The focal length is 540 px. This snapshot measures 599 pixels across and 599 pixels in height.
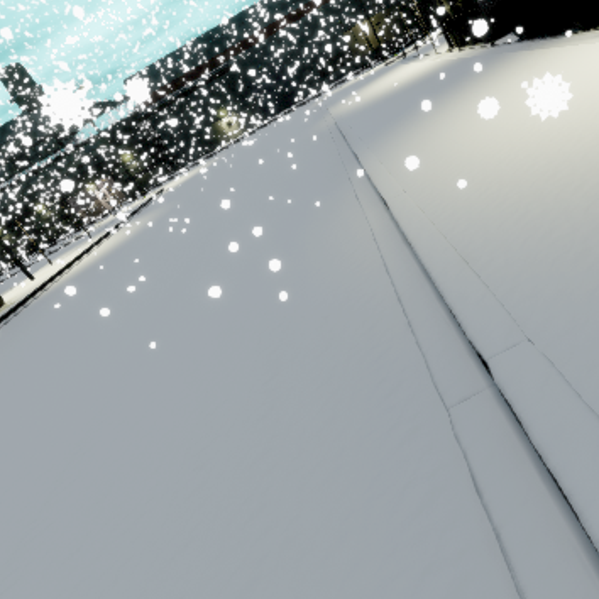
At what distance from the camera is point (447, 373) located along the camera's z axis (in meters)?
4.09

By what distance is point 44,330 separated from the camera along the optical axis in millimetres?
16533

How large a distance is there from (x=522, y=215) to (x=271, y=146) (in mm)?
28181

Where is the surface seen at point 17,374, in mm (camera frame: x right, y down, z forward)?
(-6183, 1652, 13176)

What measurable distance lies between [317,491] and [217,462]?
1.40 meters

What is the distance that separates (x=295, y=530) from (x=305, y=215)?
28.6 feet

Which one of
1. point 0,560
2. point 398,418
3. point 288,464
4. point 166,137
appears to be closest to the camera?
point 398,418

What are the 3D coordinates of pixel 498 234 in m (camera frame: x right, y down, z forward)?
(2.01, -0.66, 5.19)

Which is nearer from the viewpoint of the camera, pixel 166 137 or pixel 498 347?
pixel 498 347

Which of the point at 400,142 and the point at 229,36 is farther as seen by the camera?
the point at 229,36

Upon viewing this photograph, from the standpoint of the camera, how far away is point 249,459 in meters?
4.78

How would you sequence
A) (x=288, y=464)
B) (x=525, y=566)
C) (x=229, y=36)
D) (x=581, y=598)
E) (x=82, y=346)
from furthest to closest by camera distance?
1. (x=229, y=36)
2. (x=82, y=346)
3. (x=288, y=464)
4. (x=525, y=566)
5. (x=581, y=598)

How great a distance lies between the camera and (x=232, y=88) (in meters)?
62.2

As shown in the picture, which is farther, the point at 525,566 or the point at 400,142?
the point at 400,142

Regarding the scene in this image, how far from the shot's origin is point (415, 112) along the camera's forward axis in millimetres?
14279

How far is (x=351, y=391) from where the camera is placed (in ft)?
15.7

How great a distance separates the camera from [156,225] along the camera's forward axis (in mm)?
25991

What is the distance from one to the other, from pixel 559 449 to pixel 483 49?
20.8m

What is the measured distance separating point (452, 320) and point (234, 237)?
384 inches

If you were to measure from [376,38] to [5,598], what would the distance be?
4710 centimetres

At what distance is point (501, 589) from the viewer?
2.55 metres

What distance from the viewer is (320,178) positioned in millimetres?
14671

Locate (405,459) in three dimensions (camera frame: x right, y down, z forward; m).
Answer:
(0.74, 1.09, 3.69)
